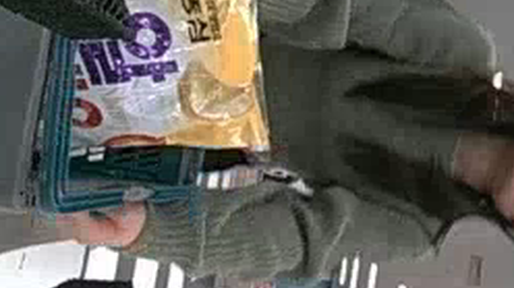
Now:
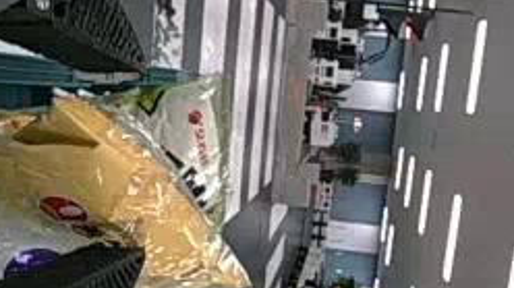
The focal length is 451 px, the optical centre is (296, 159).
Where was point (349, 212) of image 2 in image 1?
out of view
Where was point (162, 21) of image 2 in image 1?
hidden
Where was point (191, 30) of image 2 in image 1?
hidden
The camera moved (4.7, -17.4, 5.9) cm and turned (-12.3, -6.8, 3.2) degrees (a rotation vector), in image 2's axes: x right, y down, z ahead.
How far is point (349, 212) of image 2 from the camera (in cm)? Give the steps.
In image 1: out of view, so can't triangulate
Depth ≈ 1522.3 cm
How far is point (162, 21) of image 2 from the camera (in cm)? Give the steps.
In image 1: hidden, so can't triangulate
Depth ≈ 238.0 cm
